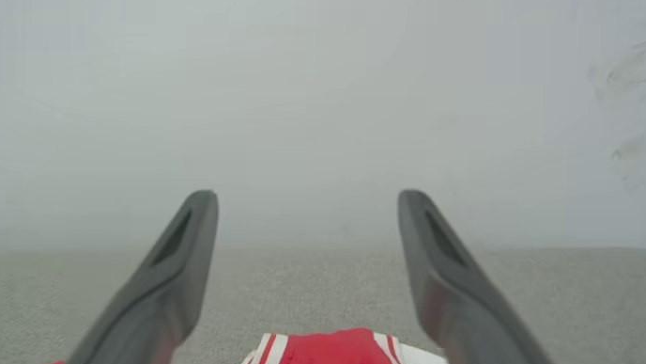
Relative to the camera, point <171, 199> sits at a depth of 0.645 meters.
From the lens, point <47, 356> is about 0.325 meters away.
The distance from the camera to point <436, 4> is 0.508 meters.
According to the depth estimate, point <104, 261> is 0.458 meters from the camera.
